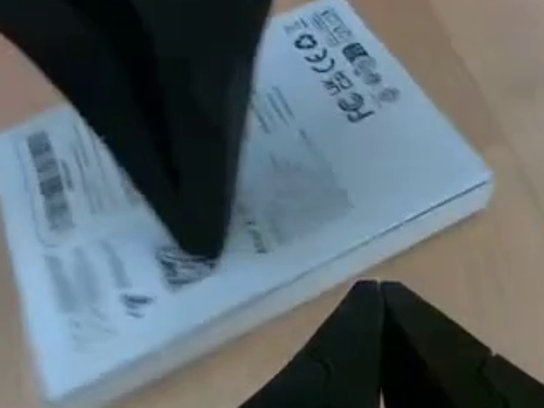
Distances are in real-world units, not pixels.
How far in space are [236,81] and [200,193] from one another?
0.089 ft

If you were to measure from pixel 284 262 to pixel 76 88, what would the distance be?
6.0cm

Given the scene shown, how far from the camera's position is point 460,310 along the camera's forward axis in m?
0.134

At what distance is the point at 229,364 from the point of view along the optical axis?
137 millimetres

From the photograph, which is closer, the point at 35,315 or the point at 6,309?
the point at 35,315

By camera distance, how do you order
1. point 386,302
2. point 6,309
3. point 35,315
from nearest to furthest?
point 386,302
point 35,315
point 6,309

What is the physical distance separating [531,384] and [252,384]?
3.28 inches

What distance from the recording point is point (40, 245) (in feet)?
0.497

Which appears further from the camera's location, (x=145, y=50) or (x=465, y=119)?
(x=465, y=119)

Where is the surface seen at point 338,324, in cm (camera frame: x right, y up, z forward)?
(1.0, -1.8, 8.2)

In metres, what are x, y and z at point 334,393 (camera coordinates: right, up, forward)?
(0.007, -0.021, 0.061)

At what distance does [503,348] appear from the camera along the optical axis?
0.417ft

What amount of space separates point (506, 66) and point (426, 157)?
56mm

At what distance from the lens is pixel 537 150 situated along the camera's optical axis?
15.3 cm

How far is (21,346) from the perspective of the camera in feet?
0.492

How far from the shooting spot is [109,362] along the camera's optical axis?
0.413ft

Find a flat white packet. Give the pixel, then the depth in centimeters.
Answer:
(271, 185), 14.7 centimeters

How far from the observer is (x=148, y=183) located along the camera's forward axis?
0.395 feet
